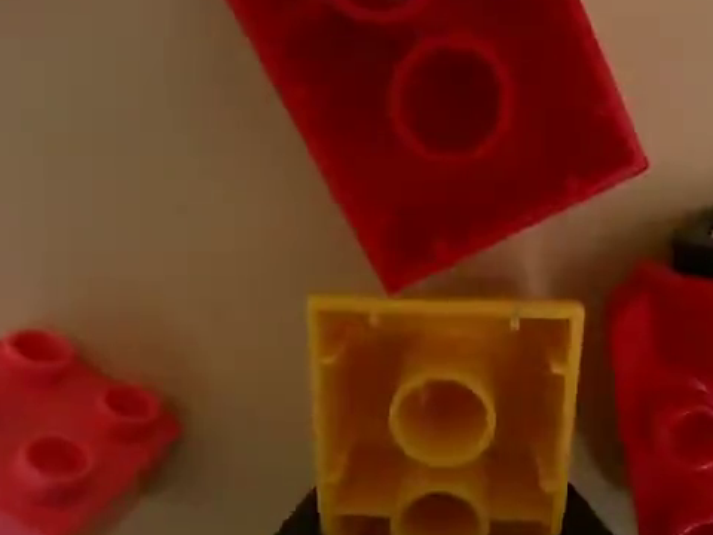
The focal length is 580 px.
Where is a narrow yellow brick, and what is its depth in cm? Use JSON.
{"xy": [440, 418], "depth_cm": 7.4}
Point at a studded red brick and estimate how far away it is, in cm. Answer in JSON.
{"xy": [61, 440], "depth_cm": 7.9}
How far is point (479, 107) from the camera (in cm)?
6.3
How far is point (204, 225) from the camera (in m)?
0.090
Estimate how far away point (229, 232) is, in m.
0.090
